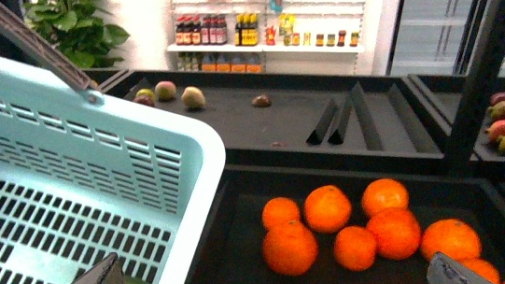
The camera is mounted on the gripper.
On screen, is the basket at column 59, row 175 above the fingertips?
Yes.
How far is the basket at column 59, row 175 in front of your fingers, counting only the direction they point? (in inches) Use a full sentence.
Depth-wise, along the approach, the basket lies in front of the fingers by 12.6 inches.
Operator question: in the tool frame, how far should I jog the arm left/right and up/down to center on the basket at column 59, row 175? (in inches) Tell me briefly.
Go 8.9 inches to the left and 6.1 inches down.
